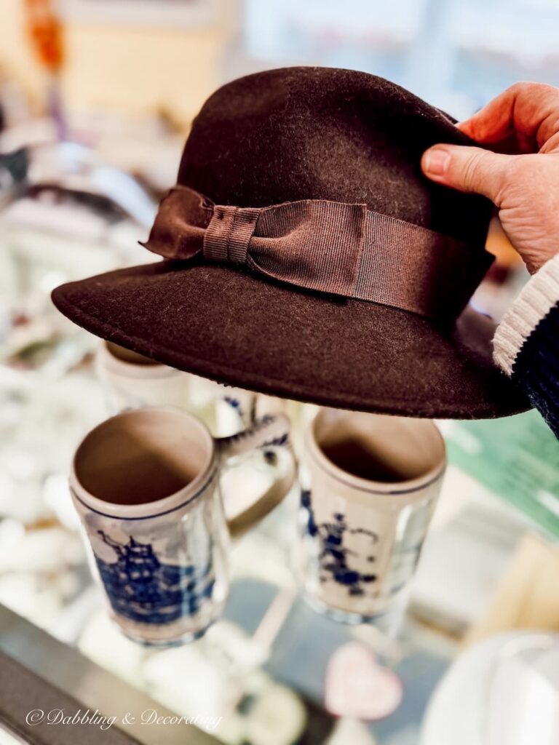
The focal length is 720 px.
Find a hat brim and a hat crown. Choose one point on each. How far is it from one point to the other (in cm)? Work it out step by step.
Hat brim: at (295, 340), depth ≈ 37.5 cm
Hat crown: at (328, 148), depth ≈ 42.5 cm
Offset in the image plane ≈ 11.8 cm
Depth offset = 42.5 - 37.5 = 5.0 cm
Straight-line distance = sqrt(offset in the image plane^2 + depth offset^2) = sqrt(11.8^2 + 5.0^2) = 12.8 cm
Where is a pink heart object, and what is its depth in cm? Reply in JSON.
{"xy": [360, 684], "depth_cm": 51.7}
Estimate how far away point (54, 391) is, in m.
0.714
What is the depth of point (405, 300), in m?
0.424
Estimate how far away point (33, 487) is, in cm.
62.1
